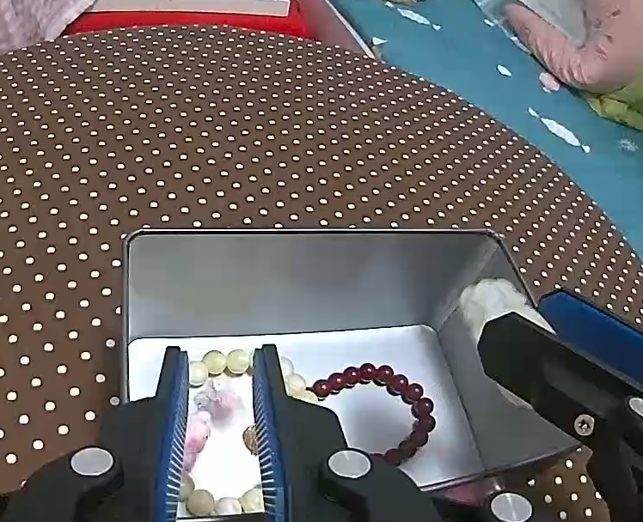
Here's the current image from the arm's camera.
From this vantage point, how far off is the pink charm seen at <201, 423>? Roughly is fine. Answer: 7 inches.
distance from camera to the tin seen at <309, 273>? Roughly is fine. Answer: 8 inches.
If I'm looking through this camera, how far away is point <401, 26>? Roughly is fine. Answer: 50 inches.
